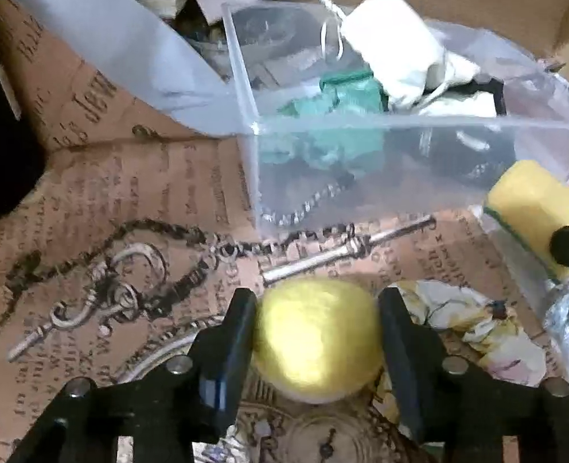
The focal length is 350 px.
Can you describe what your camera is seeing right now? My gripper's dark fingers are around a rounded yellow object above a table with a patterned covering. Behind it is a clear plastic container holding white, green and black items. Another yellow object and some crumpled-looking material are off to the right.
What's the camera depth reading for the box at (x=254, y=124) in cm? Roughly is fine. Approx. 12 centimetres
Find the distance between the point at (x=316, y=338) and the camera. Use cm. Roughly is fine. Approx. 10 centimetres
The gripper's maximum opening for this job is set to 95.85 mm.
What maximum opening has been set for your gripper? My gripper's maximum opening is set to 95.85 mm.
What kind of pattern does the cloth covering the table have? Ornate swirls and small florals
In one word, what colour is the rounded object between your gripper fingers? Yellow
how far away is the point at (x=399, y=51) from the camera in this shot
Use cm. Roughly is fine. Approx. 20 centimetres
